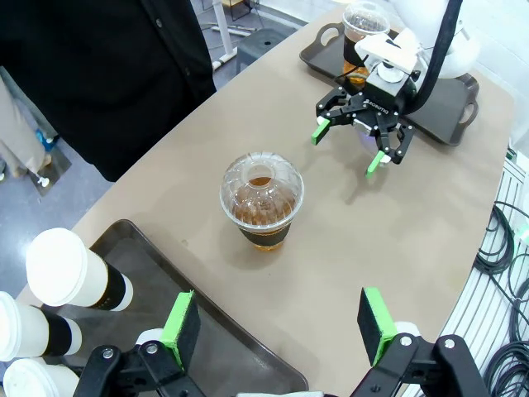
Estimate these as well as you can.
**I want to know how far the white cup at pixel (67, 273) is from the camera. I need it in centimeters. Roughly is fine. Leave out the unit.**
26

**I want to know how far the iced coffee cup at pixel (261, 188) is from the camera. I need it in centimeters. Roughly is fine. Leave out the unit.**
30

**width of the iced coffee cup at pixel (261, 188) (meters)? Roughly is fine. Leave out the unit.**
0.08

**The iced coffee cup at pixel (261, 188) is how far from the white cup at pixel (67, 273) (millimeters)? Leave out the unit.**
228

